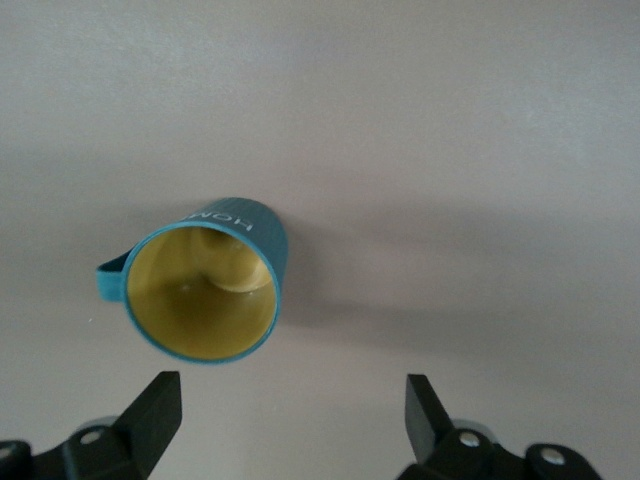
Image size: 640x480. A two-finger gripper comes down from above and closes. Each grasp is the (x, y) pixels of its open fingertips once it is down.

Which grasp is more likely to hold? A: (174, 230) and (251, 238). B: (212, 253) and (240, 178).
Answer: B

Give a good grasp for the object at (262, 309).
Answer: [[137, 232], [288, 236]]

